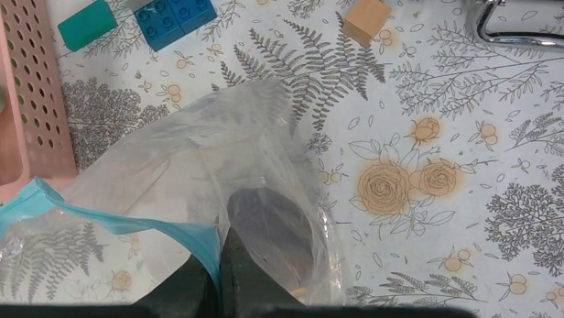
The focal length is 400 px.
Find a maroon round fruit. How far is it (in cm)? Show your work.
Location: (271, 230)
Opposite edges: (247, 188), (307, 282)
Size in the image = √((307 - 247)² + (282 - 188)²) = 112 px
Real size ≈ 9.4 cm
Depth = focal length · real size / size in the image = 400 · 9.4 / 112 = 33.6 cm
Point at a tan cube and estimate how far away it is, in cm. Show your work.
Location: (365, 17)
Opposite edges: (350, 9), (380, 29)
Size in the image = √((380 - 350)² + (29 - 9)²) = 36 px
Real size ≈ 2.7 cm
Depth = focal length · real size / size in the image = 400 · 2.7 / 36 = 30.0 cm
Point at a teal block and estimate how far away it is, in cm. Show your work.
Location: (88, 24)
Opposite edges: (63, 39), (111, 10)
Size in the image = √((111 - 63)² + (39 - 10)²) = 56 px
Real size ≈ 5.2 cm
Depth = focal length · real size / size in the image = 400 · 5.2 / 56 = 37.1 cm
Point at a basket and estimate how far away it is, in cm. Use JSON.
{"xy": [37, 102], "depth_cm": 32.4}
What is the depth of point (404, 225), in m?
0.312
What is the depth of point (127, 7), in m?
0.363
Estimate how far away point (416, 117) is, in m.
0.312
